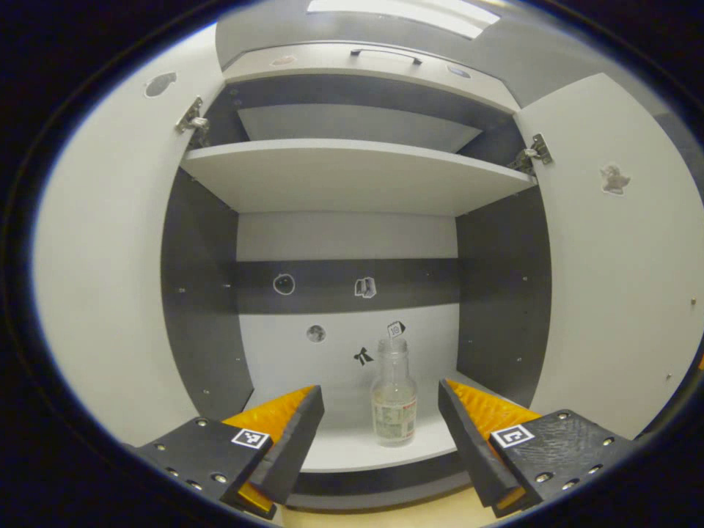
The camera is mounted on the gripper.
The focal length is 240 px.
Between the surface at x=522, y=386 and the surface at x=247, y=375, the nearer to the camera turns out to be the surface at x=522, y=386.
Between the surface at x=229, y=187 and the surface at x=302, y=387, the nearer to the camera turns out to be the surface at x=229, y=187.
Between the surface at x=205, y=399 and the surface at x=474, y=410, the nearer to the camera turns out to be the surface at x=474, y=410.
The surface at x=210, y=323 sits 32.6 cm from the camera.
